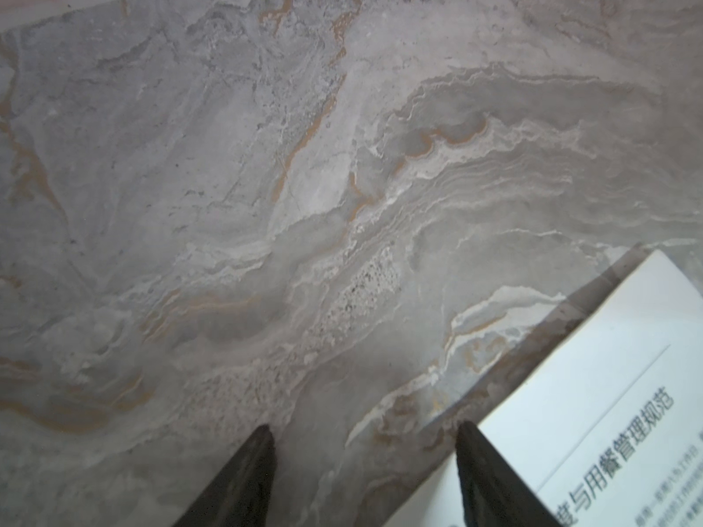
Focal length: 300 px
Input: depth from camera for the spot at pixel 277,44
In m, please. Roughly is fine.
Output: The camera is 0.14 m from the spot at pixel 277,44.
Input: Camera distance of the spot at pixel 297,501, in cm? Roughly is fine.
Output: The spot at pixel 297,501 sits about 10 cm away.
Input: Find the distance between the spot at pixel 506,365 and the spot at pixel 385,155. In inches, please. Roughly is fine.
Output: I get 4 in.
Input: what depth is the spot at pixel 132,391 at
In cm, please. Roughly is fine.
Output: I'd estimate 10 cm.
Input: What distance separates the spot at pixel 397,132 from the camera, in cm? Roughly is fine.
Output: Maybe 14 cm.
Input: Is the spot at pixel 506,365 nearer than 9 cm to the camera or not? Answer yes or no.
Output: no
